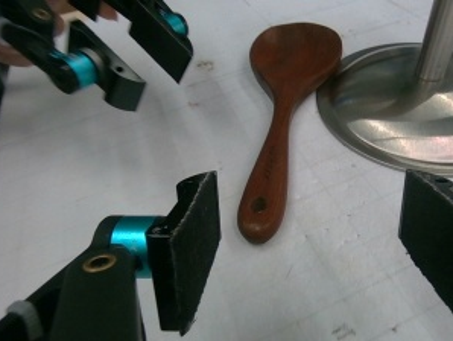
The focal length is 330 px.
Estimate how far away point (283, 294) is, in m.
0.15
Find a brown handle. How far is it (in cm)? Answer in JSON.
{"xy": [262, 207], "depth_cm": 16.9}
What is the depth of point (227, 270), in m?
0.16
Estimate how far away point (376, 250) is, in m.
0.16
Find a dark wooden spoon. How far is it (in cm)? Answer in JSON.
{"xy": [295, 50], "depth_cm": 26.6}
